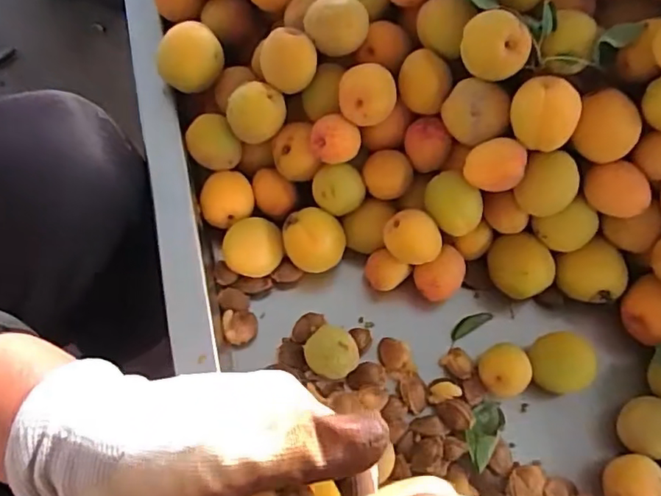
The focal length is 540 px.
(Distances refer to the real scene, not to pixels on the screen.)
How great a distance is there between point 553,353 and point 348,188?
0.18 metres

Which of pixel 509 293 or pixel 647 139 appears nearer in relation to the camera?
pixel 647 139

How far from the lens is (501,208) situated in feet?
1.21

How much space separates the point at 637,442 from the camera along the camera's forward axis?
344mm

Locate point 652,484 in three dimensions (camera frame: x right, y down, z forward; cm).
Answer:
(19.4, 14.2, 32.7)

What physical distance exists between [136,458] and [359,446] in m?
0.08

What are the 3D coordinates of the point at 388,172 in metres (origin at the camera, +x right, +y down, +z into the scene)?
(0.039, -0.051, 0.369)

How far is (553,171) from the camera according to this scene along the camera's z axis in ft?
1.11

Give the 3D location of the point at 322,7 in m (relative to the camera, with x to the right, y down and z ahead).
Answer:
(-0.005, -0.149, 0.338)

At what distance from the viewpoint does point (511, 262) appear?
1.201 ft

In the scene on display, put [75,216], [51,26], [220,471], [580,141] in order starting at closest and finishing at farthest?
[220,471]
[75,216]
[580,141]
[51,26]

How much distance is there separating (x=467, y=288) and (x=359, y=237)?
0.295 ft

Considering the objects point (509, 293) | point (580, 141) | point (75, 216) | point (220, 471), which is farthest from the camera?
point (509, 293)

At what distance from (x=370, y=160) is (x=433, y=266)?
0.08 m

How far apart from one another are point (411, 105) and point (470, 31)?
0.06m

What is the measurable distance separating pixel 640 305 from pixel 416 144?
0.19 metres

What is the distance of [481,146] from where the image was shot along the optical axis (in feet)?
1.12

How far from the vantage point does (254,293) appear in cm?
37.7

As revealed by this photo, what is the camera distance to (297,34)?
34.8 cm

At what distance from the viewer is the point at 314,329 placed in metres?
0.36

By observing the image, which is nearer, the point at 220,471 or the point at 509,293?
the point at 220,471

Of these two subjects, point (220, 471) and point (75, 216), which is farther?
point (75, 216)

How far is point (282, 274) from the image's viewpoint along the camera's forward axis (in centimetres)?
37.7
